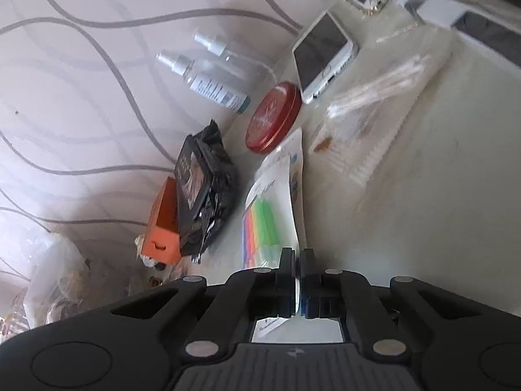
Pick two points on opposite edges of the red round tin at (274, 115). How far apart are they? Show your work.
True size ≈ 7.0 cm
Endpoints: (251, 151), (294, 85)
Size in pixels = √((294 − 251)² + (151 − 85)²) = 79 px
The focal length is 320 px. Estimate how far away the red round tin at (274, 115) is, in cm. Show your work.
Distance = focal length × true size ÷ size in pixels = 320 × 7.0 ÷ 79 = 28.4 cm
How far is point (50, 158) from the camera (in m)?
0.426
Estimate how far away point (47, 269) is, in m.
0.431
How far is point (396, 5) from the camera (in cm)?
20.4
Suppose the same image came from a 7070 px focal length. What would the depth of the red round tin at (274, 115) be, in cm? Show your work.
Distance = focal length × true size ÷ size in pixels = 7070 × 7.0 ÷ 79 = 626.5 cm
